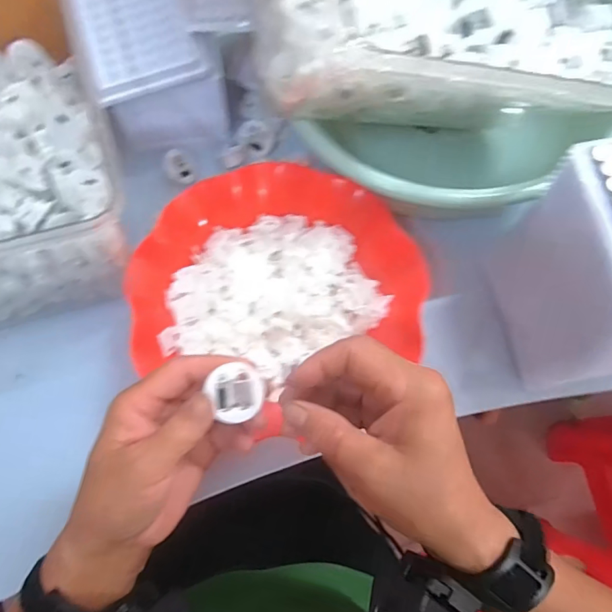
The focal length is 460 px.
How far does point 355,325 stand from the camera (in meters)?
0.397

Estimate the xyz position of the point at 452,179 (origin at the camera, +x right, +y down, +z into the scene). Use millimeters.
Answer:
(146, -123, 506)

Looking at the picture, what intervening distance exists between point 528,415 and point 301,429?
1059mm

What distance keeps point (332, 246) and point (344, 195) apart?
4.1 cm

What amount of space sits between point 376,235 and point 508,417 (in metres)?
0.938

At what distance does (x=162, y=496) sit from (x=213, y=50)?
1.187 feet

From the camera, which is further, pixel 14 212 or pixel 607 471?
pixel 607 471

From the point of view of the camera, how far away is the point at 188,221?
1.284 feet

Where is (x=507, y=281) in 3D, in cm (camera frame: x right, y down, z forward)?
(16.8, -1.6, 40.8)

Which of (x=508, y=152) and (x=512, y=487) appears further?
(x=512, y=487)

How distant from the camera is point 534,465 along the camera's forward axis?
1.088 meters

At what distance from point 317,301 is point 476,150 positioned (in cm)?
23.5

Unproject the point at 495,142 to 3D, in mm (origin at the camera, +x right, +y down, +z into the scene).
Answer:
(179, -151, 486)

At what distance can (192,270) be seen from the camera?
0.389 meters

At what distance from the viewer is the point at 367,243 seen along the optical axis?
404mm

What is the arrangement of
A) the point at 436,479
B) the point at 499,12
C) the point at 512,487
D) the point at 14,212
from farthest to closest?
the point at 512,487, the point at 499,12, the point at 14,212, the point at 436,479

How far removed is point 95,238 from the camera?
0.334 metres

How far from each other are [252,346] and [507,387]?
0.222 meters

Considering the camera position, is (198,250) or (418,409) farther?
(198,250)

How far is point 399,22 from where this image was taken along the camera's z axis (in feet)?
1.134

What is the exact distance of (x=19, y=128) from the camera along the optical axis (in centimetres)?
36.5

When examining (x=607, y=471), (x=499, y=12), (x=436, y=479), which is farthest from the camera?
(x=607, y=471)

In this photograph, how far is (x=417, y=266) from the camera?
0.380 m
